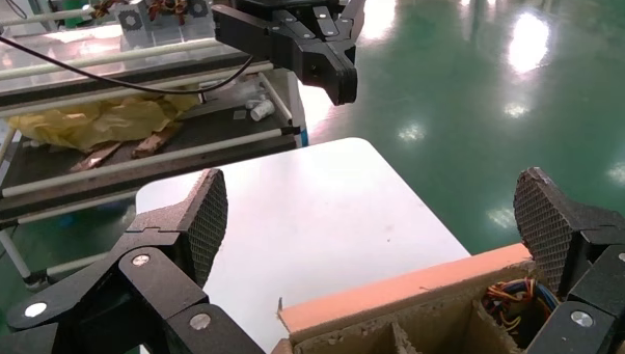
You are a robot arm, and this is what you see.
How do the point at (406, 212) and the point at (418, 303) compare, which is closer to the camera? Answer in JSON.
Answer: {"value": "point at (418, 303)"}
Quick one: the point at (309, 224) or the point at (326, 308), which is farther out from the camera? Answer in JSON.
Answer: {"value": "point at (309, 224)"}
Please compute the straight-line distance between the point at (281, 240) and the point at (418, 303). In centimetres, please. Answer in JSON.
Answer: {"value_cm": 43.9}
Can you measure the point at (406, 212) to the point at (335, 211) in centimetres? Answer in JSON.
Answer: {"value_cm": 13.7}
I'd like the distance from the camera to the point at (335, 211). In centimetres, please. Answer in JSON.
Answer: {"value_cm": 89.2}
